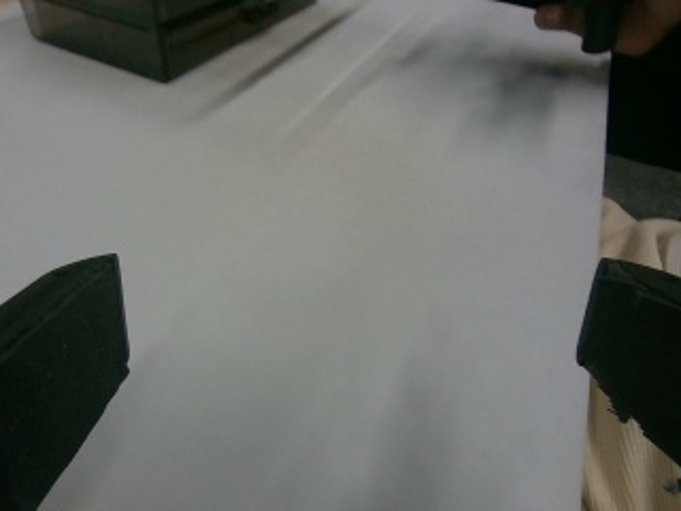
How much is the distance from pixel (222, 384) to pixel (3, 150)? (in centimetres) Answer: 19.7 centimeters
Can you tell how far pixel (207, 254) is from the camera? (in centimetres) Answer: 21.0 centimeters
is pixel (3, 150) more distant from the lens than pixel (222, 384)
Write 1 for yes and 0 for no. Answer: 1
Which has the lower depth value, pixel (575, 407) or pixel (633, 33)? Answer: pixel (575, 407)
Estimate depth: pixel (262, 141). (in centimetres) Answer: 28.0 centimeters
